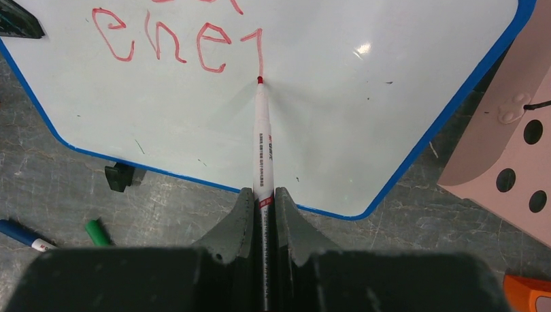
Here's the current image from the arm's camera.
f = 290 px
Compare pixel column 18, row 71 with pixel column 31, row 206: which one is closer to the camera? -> Pixel column 18, row 71.
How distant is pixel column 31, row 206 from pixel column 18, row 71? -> 0.162 meters.
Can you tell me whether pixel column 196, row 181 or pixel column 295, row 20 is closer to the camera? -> Pixel column 295, row 20.
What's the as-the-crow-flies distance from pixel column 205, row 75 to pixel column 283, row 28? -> 0.057 meters.
